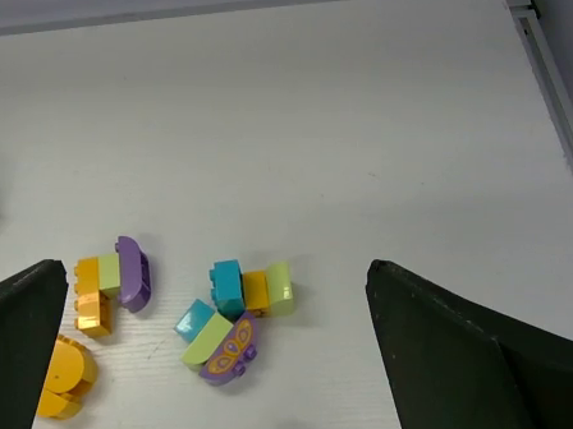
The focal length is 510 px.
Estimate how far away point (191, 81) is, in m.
0.567
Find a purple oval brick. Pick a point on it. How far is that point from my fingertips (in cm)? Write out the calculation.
Where the fingertips would meet: pixel (213, 271), depth ≈ 14.9 cm
Purple oval brick: pixel (136, 286), depth ≈ 42.8 cm
Forward = object depth − fingertip depth = 42.8 − 14.9 = 27.9 cm
Right of the fingertips ≈ -6.5 cm
Down from the fingertips ≈ 5.2 cm
Total distance = √(forward² + right² + down²) = √(27.9² + (-6.5)² + 5.2²) = 29.1 cm
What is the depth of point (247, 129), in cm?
52.5
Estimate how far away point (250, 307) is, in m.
0.406
